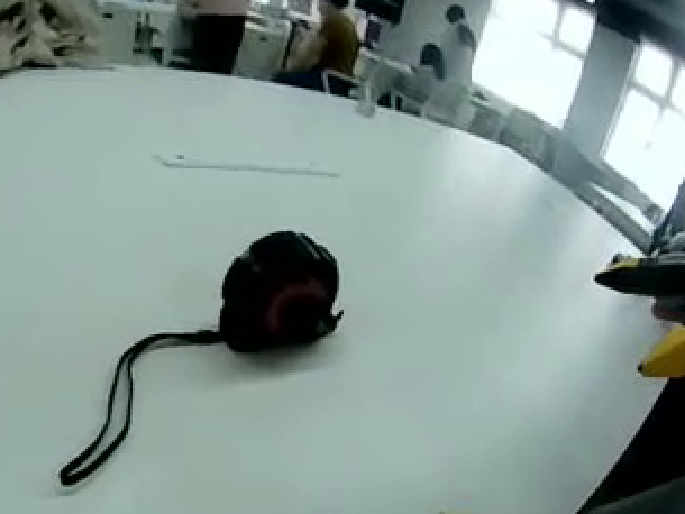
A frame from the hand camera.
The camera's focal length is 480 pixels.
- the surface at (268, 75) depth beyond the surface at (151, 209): 306.6 cm
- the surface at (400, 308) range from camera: 49.4 cm
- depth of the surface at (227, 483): 25.1 cm
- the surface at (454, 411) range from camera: 39.0 cm
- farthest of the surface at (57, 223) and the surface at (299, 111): The surface at (299, 111)
